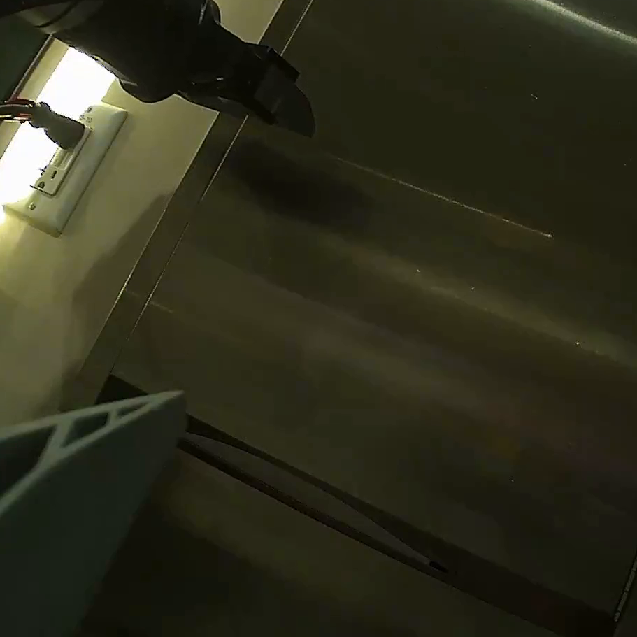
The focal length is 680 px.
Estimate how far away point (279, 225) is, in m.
0.515
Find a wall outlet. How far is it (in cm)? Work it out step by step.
Pixel: (61, 183)
Opposite edges: (30, 223), (100, 103)
Span in the image = sqrt((100 - 30)**2 + (223 - 103)**2) = 139 px
True span ~ 11.9 cm
Distance = focal length * true span / span in the image = 680 * 11.9 / 139 = 58.2 cm
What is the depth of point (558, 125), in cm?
50.6
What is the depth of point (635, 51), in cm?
51.8
